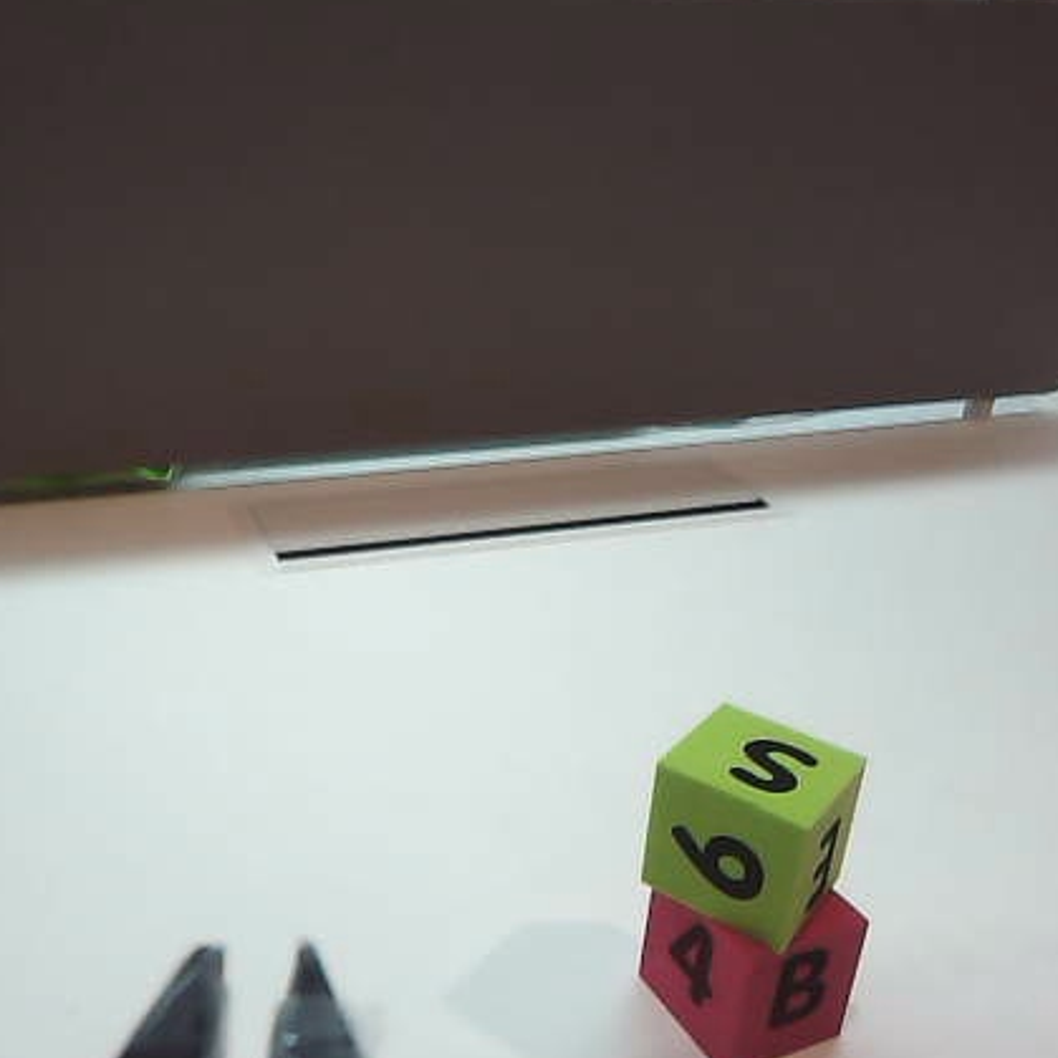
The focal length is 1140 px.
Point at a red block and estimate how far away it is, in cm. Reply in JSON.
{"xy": [751, 980], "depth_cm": 36.9}
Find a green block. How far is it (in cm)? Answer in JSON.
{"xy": [751, 821], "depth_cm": 36.0}
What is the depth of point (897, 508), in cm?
85.4
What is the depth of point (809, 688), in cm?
61.4
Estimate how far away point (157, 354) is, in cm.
79.6
